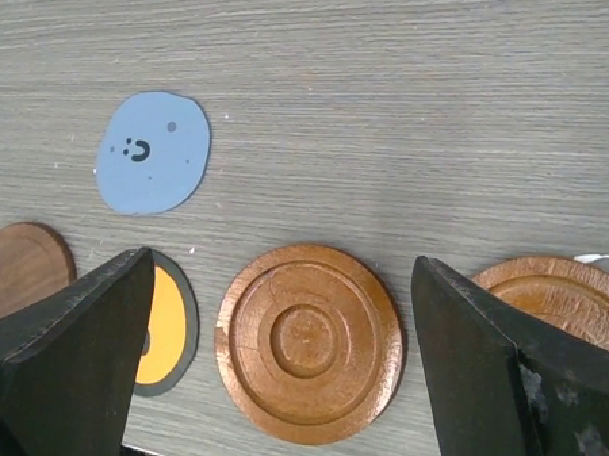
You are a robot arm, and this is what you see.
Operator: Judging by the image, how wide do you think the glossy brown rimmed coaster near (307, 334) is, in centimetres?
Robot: 10.8cm.
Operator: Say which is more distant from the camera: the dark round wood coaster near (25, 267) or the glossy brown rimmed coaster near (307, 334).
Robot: The dark round wood coaster.
